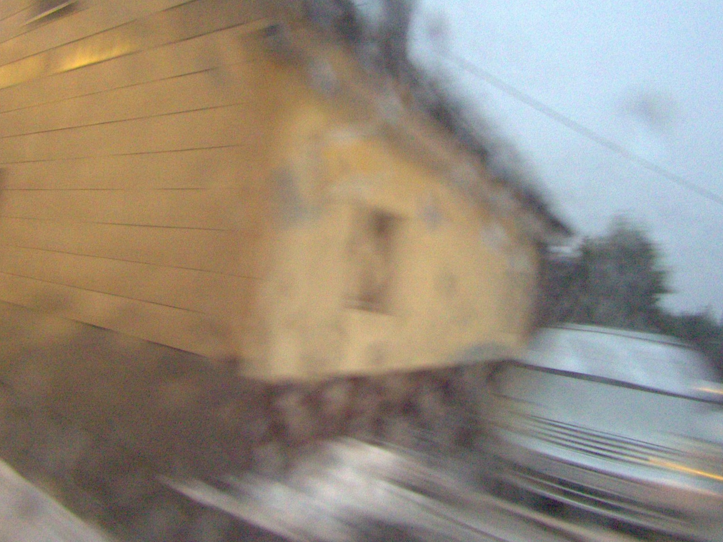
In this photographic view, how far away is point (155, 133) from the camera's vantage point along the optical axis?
355 cm

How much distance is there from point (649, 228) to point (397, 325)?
887cm

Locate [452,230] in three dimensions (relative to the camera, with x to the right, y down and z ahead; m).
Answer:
(1.15, -0.48, 5.85)

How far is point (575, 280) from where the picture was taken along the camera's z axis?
10692 millimetres

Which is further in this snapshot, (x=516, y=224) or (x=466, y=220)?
(x=516, y=224)

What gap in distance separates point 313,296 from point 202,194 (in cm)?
112

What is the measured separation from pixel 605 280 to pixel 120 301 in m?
8.57

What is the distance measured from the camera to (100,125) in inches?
157

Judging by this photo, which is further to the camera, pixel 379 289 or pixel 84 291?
pixel 379 289

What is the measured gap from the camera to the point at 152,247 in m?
3.46

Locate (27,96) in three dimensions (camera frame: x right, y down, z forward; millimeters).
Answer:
(-3225, -1616, 4800)

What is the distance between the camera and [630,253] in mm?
9132

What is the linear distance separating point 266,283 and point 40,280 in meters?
2.39

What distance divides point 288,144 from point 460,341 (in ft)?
12.6

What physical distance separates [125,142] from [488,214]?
16.1ft

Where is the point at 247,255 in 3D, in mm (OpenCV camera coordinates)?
(-752, -100, 3181)

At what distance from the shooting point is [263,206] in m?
3.27

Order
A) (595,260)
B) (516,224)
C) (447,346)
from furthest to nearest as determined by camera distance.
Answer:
1. (595,260)
2. (516,224)
3. (447,346)

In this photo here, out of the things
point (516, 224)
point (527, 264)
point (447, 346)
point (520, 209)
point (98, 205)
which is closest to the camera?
point (98, 205)

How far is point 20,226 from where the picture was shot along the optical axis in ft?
15.3

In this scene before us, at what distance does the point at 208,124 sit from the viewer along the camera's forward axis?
3.23 m

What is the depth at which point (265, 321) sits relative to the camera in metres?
3.39

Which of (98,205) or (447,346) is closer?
(98,205)
